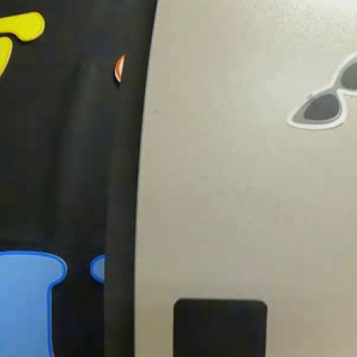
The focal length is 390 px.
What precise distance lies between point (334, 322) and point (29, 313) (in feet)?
1.82

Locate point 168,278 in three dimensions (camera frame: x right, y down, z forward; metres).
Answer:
(-0.004, 0.046, 0.153)

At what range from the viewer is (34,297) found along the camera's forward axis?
0.58 m

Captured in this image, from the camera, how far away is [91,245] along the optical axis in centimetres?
60.1

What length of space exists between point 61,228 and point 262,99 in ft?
1.68

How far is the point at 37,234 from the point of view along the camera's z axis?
61.8cm

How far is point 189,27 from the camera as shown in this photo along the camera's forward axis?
0.20m

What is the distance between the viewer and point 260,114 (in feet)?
0.59

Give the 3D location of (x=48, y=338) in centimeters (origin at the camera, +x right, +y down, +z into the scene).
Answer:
(-21.2, 27.5, 54.6)

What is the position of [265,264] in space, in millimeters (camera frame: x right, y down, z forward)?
(35, 39, 153)

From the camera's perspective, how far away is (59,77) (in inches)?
29.32

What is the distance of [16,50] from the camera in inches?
30.94

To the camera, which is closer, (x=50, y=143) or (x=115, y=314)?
(x=115, y=314)

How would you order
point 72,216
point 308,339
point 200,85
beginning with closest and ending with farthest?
point 308,339, point 200,85, point 72,216

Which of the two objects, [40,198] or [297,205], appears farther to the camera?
[40,198]

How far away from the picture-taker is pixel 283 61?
189 mm

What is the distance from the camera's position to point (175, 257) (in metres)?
0.16

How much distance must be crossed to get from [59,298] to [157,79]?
0.50m

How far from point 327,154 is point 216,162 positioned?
0.166 feet

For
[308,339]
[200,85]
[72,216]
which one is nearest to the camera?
[308,339]

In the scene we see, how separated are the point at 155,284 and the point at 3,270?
0.54 metres
